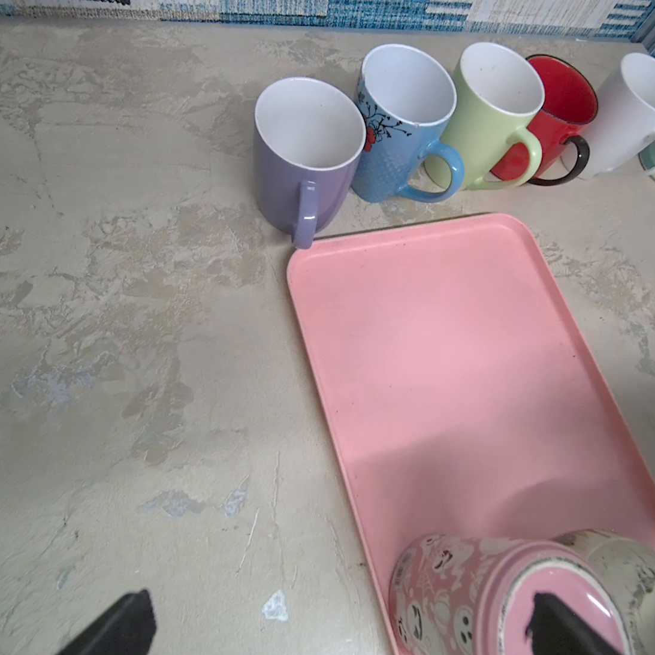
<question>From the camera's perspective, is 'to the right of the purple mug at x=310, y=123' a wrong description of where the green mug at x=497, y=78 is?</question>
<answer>no</answer>
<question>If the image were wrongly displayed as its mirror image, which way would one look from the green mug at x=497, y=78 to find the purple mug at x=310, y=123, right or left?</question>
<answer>right</answer>
